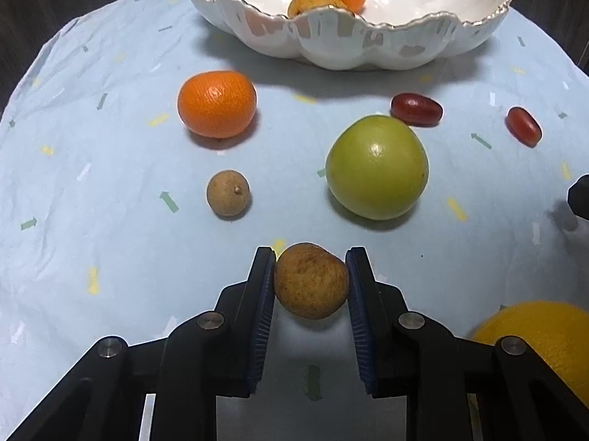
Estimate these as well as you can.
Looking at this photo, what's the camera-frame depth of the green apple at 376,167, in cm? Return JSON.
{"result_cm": 14.0}
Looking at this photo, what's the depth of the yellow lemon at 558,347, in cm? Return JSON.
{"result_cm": 7.8}
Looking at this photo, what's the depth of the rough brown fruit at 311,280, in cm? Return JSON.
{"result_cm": 10.0}
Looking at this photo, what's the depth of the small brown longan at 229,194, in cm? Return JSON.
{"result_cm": 15.8}
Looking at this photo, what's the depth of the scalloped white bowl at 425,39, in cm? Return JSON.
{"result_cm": 18.0}
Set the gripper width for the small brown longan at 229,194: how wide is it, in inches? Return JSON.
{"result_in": 0.9}
